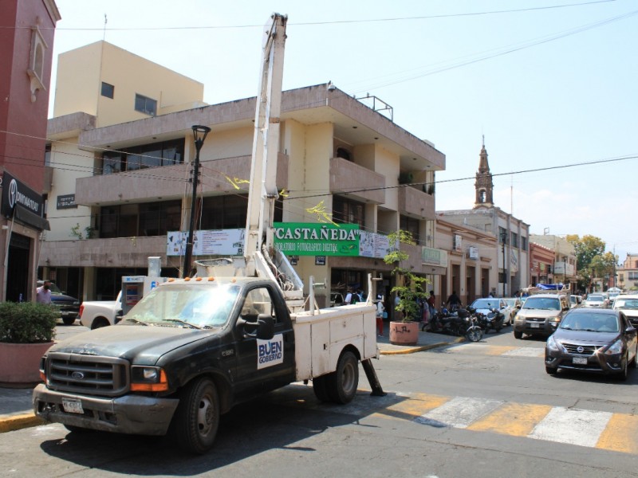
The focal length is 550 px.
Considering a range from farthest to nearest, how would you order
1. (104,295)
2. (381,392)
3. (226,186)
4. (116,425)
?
(104,295)
(226,186)
(381,392)
(116,425)

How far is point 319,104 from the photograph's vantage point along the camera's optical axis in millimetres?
22297

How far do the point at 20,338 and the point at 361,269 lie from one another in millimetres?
19616

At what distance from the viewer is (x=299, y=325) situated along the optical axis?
7707 millimetres

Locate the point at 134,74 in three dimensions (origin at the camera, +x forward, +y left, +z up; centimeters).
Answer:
(3231, 1087, 969)

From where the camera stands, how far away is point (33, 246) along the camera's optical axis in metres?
16.9

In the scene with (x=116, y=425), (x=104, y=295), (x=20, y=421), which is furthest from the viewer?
(x=104, y=295)

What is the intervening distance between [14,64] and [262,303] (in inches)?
456

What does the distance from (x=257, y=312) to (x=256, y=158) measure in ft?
14.4

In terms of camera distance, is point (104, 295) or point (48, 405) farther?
point (104, 295)

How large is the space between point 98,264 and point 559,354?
909 inches

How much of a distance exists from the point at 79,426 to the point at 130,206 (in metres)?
25.0

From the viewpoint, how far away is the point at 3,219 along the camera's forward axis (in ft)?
45.8

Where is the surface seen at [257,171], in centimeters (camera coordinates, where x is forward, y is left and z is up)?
(1070, 120, 131)

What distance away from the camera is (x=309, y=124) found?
24828 mm

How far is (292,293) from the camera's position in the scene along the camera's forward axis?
8.86 m

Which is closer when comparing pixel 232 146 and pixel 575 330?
pixel 575 330

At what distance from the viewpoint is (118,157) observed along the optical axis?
98.3 ft

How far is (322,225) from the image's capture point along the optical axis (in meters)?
22.1

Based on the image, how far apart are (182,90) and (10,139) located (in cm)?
2204

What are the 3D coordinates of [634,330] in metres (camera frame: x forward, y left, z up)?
(13.41, -7.71, -2.23)

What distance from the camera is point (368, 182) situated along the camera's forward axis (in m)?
26.1

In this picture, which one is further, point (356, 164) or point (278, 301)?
point (356, 164)
